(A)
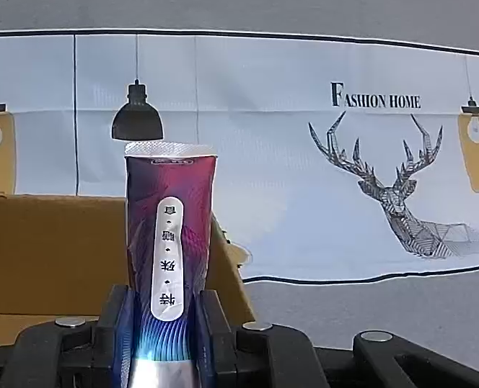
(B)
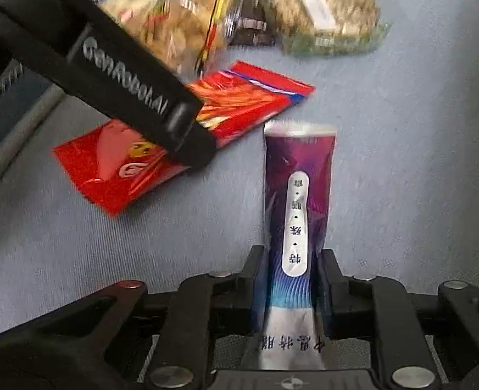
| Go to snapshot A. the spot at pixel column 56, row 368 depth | 7.8 centimeters. |
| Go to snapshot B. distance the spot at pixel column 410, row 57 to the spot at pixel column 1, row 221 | 28.9 centimeters. |
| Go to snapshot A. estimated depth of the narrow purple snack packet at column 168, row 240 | 12.6 centimeters. |
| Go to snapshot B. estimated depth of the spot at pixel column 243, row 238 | 19.2 centimeters. |
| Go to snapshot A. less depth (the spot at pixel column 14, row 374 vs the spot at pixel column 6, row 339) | The spot at pixel column 14, row 374. |
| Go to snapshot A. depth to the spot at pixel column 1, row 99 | 54.1 centimeters. |
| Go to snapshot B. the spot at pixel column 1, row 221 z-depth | 21.9 centimeters. |
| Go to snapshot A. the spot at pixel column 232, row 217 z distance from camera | 56.7 centimeters. |
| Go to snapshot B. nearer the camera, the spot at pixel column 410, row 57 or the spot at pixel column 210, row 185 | The spot at pixel column 210, row 185. |
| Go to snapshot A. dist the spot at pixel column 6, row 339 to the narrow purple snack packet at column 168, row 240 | 27.8 centimeters. |
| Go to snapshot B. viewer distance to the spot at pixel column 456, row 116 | 22.2 centimeters. |
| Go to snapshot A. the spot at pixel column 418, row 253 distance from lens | 56.8 centimeters. |
